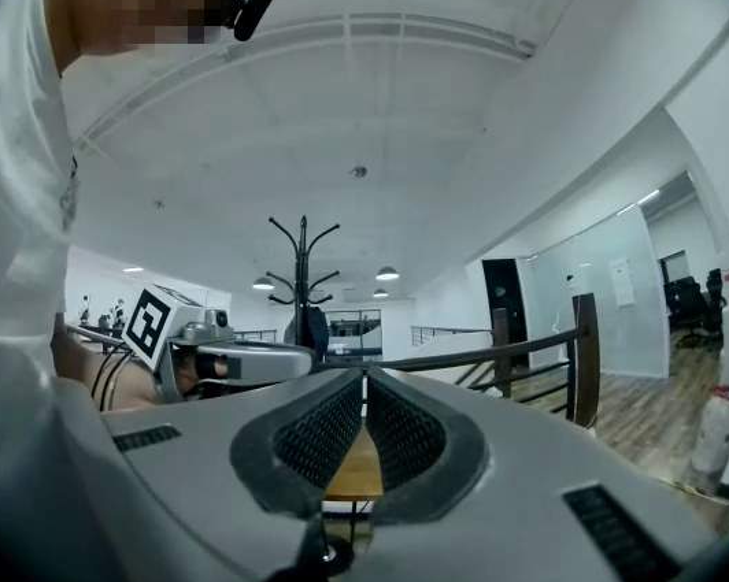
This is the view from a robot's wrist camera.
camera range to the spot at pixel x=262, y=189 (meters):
3.169
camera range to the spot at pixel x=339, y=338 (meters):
6.746
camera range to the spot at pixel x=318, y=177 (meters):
3.057
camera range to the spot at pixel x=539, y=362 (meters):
3.433
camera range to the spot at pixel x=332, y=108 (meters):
1.937
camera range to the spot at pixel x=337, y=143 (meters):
2.441
